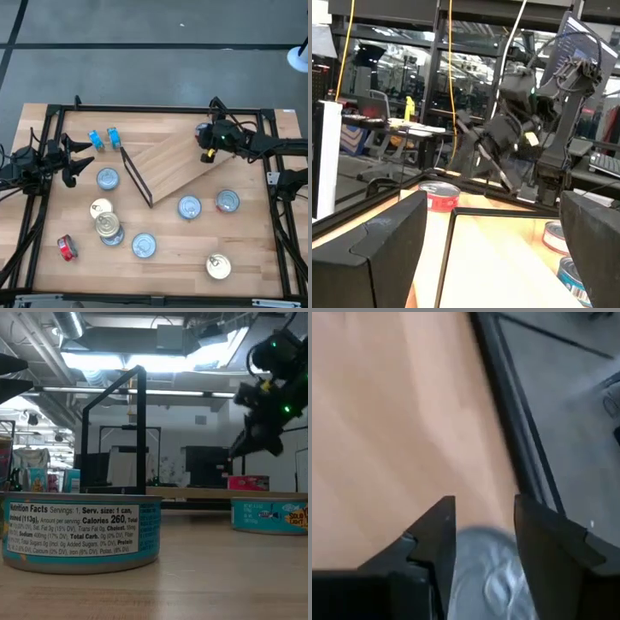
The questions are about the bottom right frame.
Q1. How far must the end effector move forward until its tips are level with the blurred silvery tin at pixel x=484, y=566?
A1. 70 mm

